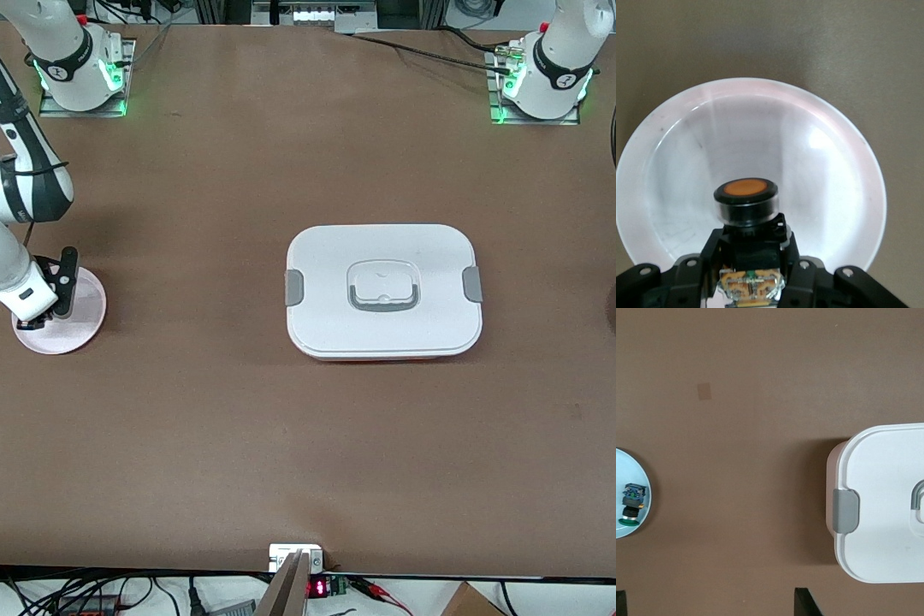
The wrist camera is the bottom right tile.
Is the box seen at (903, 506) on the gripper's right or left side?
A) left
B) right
B)
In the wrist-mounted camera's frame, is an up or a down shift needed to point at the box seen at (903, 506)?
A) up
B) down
A)
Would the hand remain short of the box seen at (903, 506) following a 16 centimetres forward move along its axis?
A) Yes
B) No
A)
